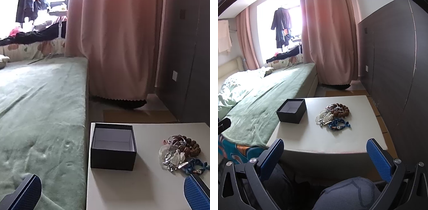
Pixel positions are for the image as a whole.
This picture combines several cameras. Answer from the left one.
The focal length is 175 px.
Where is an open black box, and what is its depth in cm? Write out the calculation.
Pixel: (113, 150)
Edge pixels: (91, 145), (136, 148)
Apparent size = sqrt((136 - 91)^2 + (148 - 145)^2) = 45 px
True size: about 10.5 cm
Depth = focal length * true size / apparent size = 175 * 10.5 / 45 = 40.8 cm
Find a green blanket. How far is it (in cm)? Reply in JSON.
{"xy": [6, 126], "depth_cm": 53.0}
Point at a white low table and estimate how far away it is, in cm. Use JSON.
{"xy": [147, 194], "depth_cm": 33.9}
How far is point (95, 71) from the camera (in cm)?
163.4
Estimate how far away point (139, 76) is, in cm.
152.5
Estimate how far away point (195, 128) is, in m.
0.574
